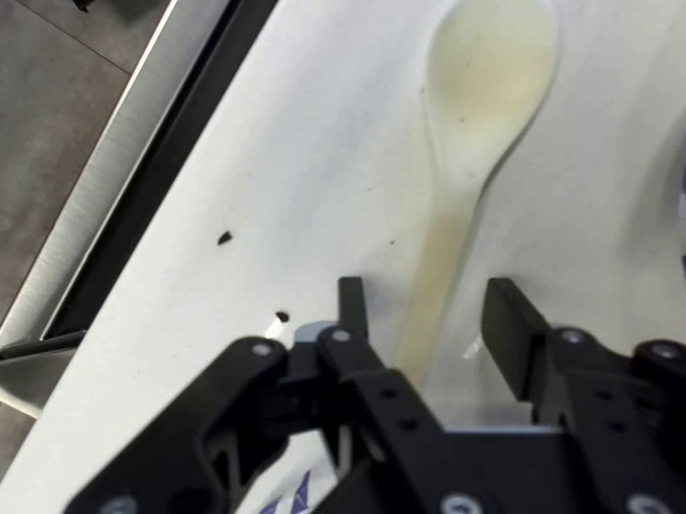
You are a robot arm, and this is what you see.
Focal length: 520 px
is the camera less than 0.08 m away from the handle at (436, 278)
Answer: No
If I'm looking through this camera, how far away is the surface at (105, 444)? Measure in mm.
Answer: Around 186 mm
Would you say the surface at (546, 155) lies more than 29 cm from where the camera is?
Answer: No
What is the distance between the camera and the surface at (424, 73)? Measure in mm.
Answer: Around 155 mm
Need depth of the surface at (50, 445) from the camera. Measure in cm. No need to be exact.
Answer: Around 19 cm
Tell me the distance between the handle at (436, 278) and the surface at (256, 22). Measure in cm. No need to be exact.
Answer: Around 12 cm
